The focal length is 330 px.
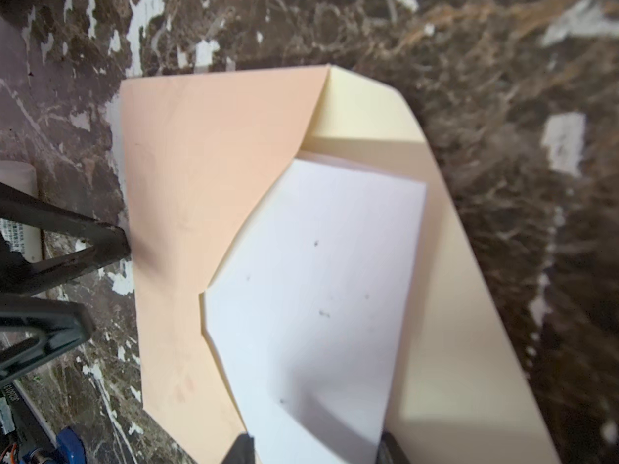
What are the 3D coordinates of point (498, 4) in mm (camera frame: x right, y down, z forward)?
(38, -43, 67)

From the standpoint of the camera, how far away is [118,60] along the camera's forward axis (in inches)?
5.82

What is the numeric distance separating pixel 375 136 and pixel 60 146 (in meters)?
0.200

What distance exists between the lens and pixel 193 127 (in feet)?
0.402

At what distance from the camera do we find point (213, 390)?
140mm

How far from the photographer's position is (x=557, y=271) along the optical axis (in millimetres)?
68

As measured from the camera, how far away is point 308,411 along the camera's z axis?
106 millimetres

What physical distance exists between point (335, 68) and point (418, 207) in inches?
1.61

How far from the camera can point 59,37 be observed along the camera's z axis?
0.578 feet

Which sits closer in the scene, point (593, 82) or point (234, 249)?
point (593, 82)

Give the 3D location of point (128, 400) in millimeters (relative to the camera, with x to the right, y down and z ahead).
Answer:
(-109, 95, 200)

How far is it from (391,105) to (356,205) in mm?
24

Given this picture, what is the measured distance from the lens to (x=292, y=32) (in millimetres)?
95

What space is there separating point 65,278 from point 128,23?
116 millimetres

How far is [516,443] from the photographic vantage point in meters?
0.076

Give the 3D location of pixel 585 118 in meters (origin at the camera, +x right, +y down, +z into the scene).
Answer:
(0.052, -0.020, 0.062)

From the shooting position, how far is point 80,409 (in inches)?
9.94

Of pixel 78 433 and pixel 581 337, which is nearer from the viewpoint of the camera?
pixel 581 337

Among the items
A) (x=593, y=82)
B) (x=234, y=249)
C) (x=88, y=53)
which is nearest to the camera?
(x=593, y=82)

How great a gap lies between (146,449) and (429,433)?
0.184m

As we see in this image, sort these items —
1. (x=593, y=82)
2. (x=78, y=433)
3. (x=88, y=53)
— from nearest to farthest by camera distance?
(x=593, y=82) < (x=88, y=53) < (x=78, y=433)

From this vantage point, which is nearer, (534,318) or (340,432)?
(534,318)

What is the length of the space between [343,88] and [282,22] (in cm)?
2.9
